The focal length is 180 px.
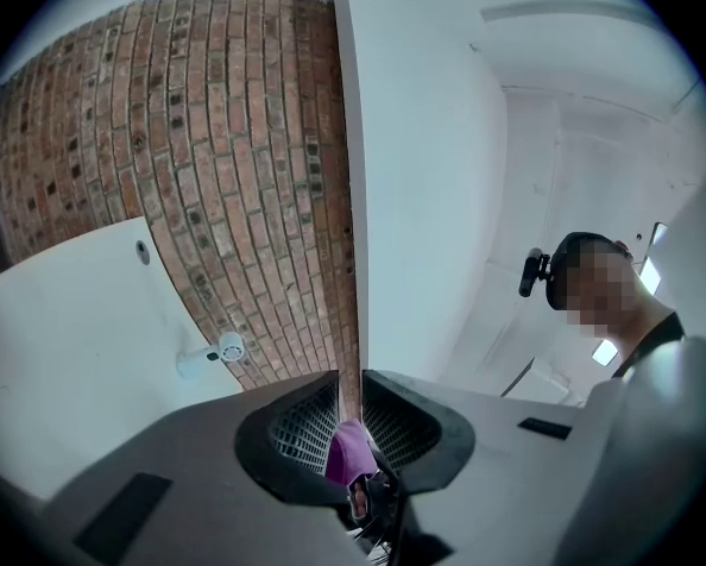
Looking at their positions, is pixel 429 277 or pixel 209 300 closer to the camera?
pixel 209 300

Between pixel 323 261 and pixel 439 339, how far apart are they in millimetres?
1565

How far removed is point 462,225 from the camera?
1062 millimetres

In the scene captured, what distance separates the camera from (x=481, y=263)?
5.365ft

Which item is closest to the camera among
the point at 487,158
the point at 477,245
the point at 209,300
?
the point at 209,300

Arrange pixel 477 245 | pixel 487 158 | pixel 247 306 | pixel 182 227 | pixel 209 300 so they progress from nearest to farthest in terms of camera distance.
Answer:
pixel 182 227 → pixel 209 300 → pixel 247 306 → pixel 487 158 → pixel 477 245

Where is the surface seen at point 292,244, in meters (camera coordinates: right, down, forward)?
(-0.222, -0.144, 0.640)

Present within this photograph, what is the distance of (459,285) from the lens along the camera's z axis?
4.720ft

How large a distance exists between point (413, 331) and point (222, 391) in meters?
1.15

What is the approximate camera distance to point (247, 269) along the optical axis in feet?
1.88

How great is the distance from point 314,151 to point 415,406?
0.72m

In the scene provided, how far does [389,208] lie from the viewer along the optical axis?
0.65m

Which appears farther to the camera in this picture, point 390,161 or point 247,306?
point 247,306

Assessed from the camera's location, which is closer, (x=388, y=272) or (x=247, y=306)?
(x=247, y=306)

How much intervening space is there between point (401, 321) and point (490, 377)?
2.31 meters

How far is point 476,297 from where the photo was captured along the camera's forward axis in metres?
1.99

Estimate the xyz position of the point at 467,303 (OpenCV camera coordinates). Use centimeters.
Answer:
(130.0, 23.3, 185.2)

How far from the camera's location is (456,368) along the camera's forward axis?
2.54 meters

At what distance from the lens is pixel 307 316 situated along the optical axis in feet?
2.66

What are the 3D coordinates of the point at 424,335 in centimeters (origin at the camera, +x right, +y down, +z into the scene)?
(59.7, 43.8, 141.1)

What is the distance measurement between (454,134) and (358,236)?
0.76 meters

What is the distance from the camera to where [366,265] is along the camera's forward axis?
71.6cm

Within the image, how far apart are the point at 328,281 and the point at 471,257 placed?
1266 mm
